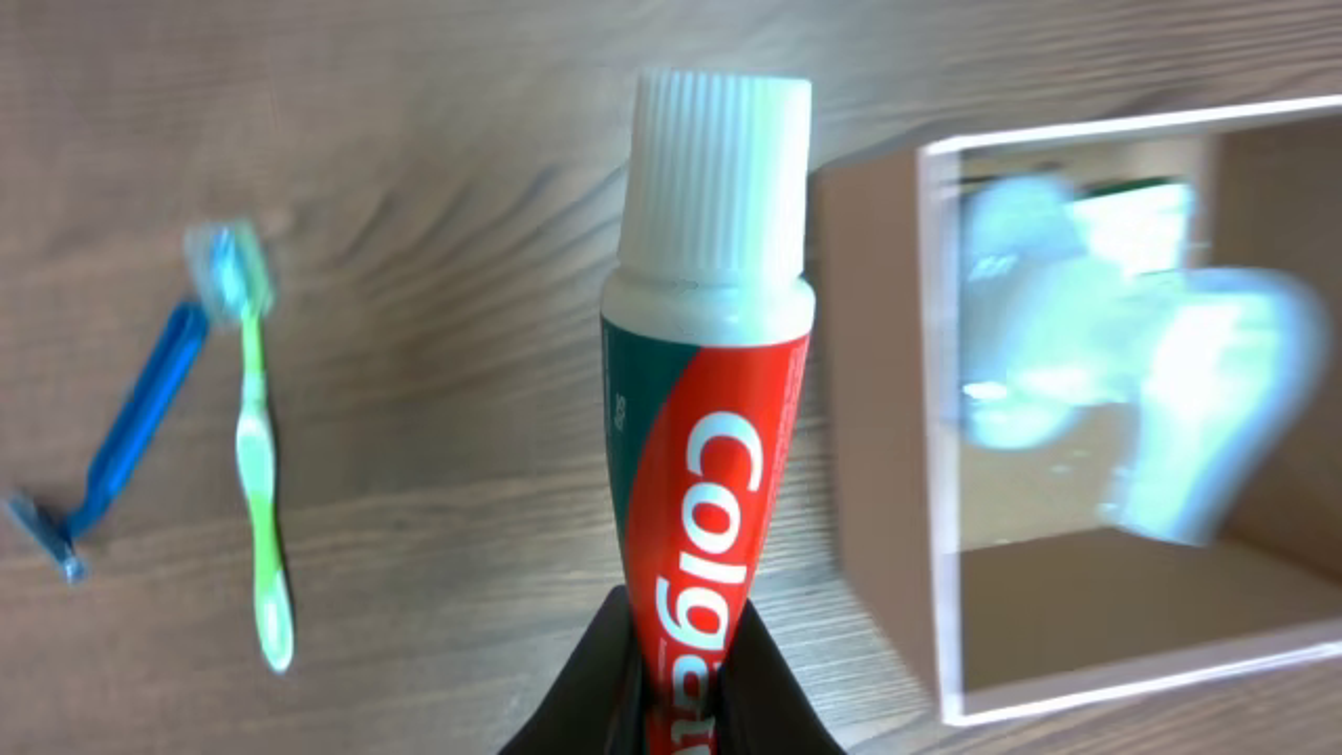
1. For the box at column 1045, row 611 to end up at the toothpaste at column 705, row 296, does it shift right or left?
left
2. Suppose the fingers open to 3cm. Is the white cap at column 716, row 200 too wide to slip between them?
no
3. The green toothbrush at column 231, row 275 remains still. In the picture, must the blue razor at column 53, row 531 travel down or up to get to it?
up
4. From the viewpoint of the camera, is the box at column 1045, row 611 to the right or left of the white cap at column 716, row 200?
right
